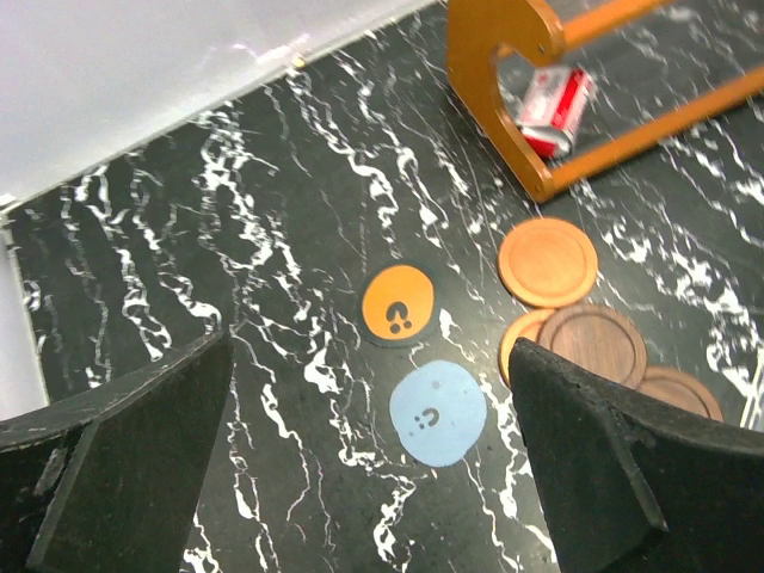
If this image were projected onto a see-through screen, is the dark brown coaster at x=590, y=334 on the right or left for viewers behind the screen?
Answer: left
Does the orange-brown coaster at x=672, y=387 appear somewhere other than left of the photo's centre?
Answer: yes
